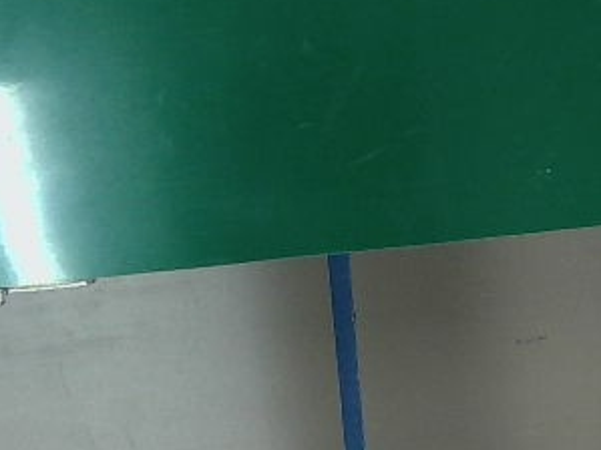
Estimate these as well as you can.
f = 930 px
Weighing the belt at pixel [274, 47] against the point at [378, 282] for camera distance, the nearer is the belt at pixel [274, 47].
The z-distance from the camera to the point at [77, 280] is 13.5 in.
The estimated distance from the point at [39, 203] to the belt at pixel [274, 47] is 4.1 in.
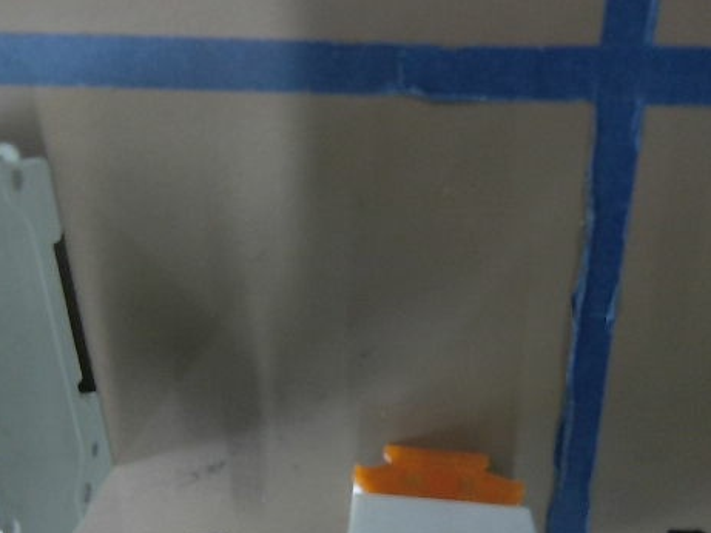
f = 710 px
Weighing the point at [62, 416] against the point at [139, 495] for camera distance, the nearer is the point at [62, 416].
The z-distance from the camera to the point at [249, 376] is 6.4 in.
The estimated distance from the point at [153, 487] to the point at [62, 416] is 1.3 in.
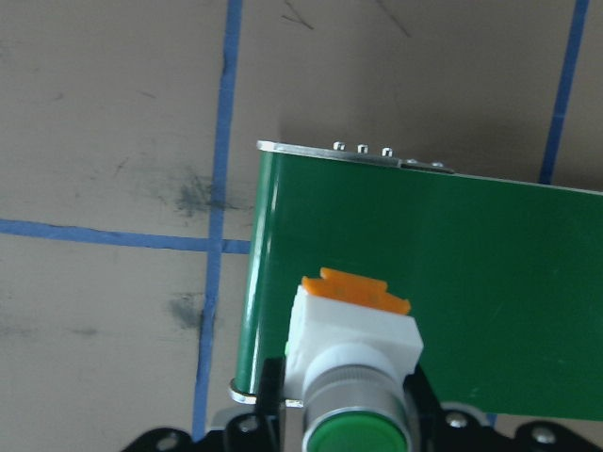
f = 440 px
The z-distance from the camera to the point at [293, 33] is 11.8 in.
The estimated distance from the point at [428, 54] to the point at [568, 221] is 5.8 in.
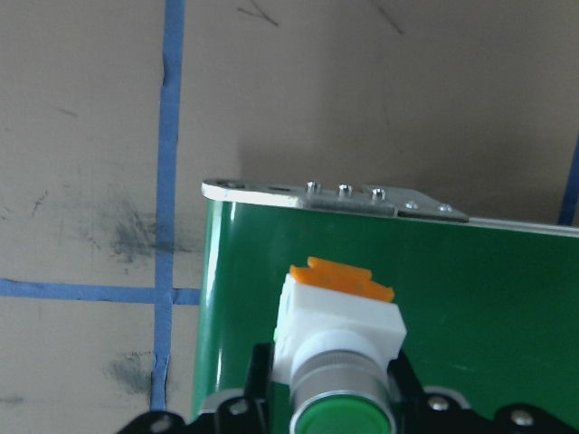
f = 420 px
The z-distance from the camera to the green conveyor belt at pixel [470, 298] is 7.6 in.
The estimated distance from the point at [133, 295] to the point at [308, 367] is 6.3 in.
